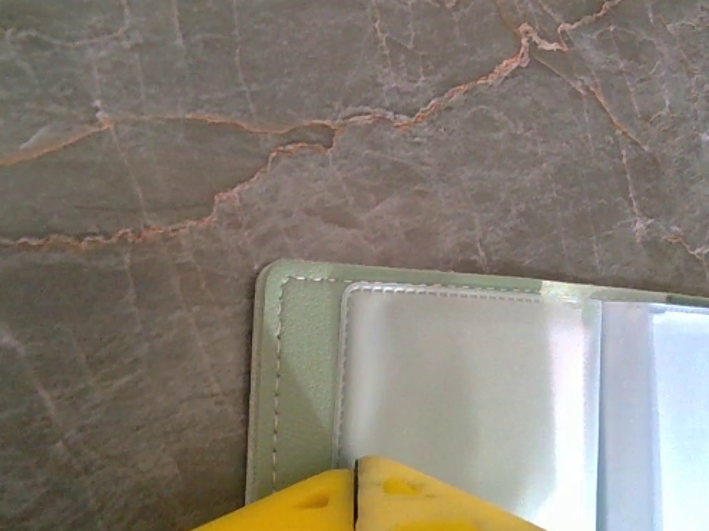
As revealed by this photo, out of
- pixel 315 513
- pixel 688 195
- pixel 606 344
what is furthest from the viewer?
pixel 688 195

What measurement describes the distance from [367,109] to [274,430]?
59 mm

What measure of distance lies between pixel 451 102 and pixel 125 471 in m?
0.09

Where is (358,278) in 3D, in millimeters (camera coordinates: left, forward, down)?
(-1, 99, 2)

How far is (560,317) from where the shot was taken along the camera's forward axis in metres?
0.12

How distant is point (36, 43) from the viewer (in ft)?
0.26

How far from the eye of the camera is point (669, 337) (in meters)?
0.13

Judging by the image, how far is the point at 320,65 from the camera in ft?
0.33

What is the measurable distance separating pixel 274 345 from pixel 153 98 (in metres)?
0.04

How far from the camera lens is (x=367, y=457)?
0.291 feet

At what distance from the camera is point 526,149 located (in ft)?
0.40

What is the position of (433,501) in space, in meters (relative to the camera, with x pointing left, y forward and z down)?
(-0.011, 0.074, 0.032)

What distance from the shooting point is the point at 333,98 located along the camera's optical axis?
100mm

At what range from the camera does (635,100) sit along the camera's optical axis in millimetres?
139

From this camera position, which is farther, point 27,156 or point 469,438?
point 469,438

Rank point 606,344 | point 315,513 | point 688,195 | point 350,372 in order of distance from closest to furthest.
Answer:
point 315,513, point 350,372, point 606,344, point 688,195

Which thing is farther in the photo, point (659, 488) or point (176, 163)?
point (659, 488)

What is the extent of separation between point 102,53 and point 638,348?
122mm

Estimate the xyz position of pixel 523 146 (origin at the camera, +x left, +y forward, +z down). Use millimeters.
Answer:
(-36, 121, -25)

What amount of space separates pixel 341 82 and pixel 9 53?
51 millimetres

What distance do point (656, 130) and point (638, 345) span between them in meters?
0.06

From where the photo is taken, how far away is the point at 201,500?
8.5 cm

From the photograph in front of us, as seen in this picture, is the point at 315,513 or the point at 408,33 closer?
the point at 315,513
